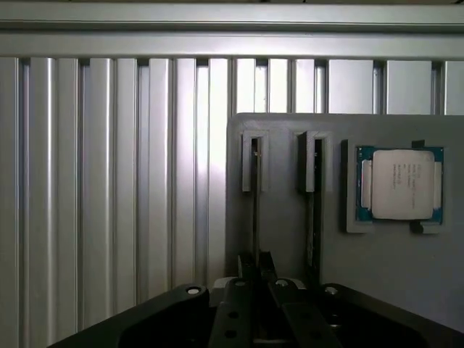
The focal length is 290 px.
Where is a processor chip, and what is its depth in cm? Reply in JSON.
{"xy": [401, 185], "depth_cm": 17.0}
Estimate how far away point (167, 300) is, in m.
0.09
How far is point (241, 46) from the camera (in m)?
0.19
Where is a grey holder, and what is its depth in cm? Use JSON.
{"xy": [282, 146], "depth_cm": 18.4}
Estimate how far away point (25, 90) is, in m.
0.19
